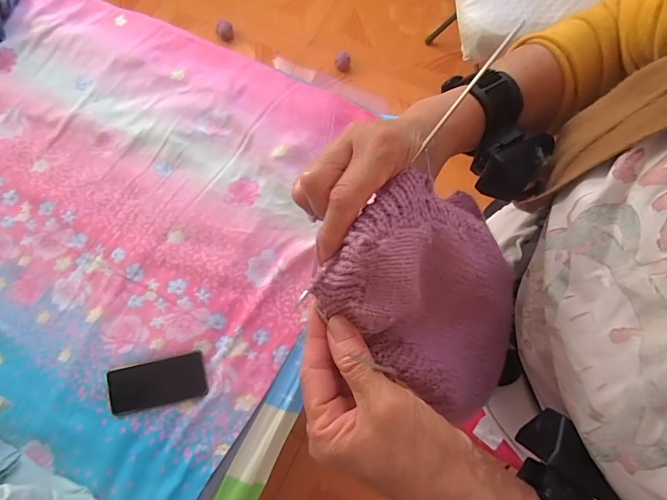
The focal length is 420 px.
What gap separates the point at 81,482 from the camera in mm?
685

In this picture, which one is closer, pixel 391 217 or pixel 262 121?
pixel 391 217

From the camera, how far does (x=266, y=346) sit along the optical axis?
2.455 ft

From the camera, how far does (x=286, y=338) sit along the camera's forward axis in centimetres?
75.2

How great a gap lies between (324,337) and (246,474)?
56.6 cm

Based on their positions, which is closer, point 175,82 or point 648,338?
point 648,338

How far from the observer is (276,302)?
0.765 m

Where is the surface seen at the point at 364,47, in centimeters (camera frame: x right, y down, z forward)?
(10.9, -72.4, 150.1)

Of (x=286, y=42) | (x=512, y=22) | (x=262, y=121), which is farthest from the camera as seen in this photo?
(x=286, y=42)

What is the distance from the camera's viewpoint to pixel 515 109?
316 millimetres

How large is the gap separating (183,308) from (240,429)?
0.234 m

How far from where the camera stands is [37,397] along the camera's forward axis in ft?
2.379

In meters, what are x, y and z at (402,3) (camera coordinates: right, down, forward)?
(0.251, -0.898, 1.532)

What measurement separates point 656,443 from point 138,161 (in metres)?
0.893

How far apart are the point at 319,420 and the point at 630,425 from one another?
0.496 ft

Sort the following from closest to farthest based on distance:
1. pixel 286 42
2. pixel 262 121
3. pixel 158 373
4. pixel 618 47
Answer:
pixel 618 47 < pixel 158 373 < pixel 262 121 < pixel 286 42

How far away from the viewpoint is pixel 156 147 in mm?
852

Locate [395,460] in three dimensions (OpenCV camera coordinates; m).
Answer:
(0.031, 0.104, 0.209)

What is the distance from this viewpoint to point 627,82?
0.854ft

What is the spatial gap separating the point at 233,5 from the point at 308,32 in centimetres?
28.4

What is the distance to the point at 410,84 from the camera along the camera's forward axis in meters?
1.450

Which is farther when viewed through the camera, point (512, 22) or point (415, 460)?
point (512, 22)

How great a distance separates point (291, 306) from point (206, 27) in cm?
127.1
